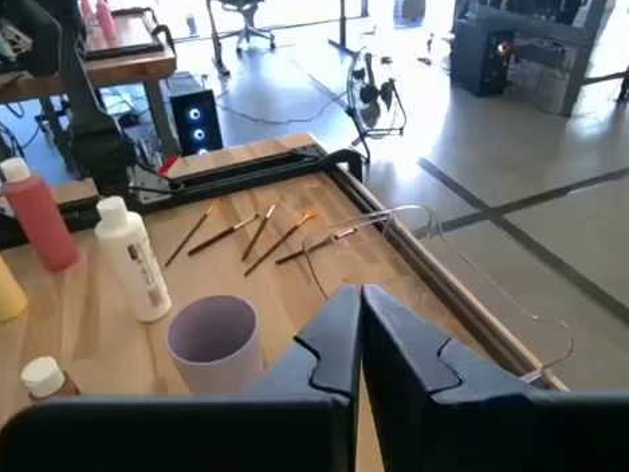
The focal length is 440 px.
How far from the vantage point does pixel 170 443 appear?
0.116ft

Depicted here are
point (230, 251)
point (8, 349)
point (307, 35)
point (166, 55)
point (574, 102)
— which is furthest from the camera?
point (307, 35)

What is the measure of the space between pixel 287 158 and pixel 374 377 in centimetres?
77.9

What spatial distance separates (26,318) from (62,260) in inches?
3.89

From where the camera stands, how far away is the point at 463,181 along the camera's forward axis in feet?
7.773

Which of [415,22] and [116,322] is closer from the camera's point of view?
[116,322]

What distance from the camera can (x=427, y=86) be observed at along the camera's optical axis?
3584 mm

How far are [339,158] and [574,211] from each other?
1.784 meters

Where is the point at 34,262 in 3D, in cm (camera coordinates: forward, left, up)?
(65.4, 41.8, -3.9)

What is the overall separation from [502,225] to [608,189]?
710 mm

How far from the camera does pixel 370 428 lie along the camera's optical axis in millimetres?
419

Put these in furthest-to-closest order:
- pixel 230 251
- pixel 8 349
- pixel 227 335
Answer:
pixel 230 251, pixel 8 349, pixel 227 335

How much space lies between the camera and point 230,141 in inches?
112.01

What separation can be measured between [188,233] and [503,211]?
6.036ft

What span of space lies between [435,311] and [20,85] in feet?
4.985

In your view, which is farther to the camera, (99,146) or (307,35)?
(307,35)

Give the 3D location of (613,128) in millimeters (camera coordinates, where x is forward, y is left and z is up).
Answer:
(2780, -1972, 711)

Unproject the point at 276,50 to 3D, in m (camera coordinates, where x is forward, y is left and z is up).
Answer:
(4.503, 0.387, 1.933)

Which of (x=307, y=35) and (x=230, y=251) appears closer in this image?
(x=230, y=251)

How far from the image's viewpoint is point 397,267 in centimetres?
60.0

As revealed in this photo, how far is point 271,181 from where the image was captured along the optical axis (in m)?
0.799

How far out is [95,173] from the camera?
2.230ft

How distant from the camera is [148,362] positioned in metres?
0.497
